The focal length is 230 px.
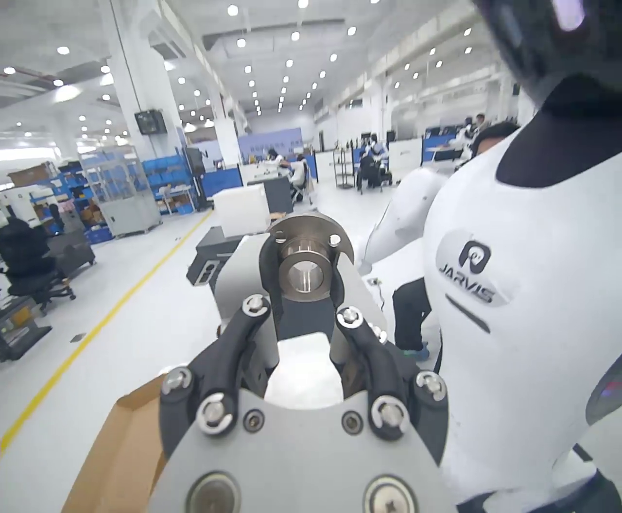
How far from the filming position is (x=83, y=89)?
5301 millimetres

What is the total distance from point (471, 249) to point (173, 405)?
0.911ft

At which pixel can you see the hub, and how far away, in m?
(291, 252), 0.127 m

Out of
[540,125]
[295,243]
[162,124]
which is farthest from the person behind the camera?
[162,124]

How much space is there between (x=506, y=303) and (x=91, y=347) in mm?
2869

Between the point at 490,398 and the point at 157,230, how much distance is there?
6.463 metres

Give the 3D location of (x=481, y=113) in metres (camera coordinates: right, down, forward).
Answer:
(4.877, -4.016, 6.018)

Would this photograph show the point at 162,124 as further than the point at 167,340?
Yes

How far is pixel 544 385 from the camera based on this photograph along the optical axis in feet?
0.669

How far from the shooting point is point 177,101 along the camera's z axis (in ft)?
21.246

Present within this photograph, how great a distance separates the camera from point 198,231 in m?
4.913

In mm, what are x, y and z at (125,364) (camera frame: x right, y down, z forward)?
(-1416, 830, 1777)

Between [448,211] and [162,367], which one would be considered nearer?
[448,211]

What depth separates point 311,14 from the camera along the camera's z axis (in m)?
5.281

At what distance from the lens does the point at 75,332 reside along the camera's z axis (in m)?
2.220

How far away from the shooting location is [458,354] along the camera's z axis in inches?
12.41

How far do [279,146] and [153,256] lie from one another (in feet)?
15.909

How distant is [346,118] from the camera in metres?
7.101
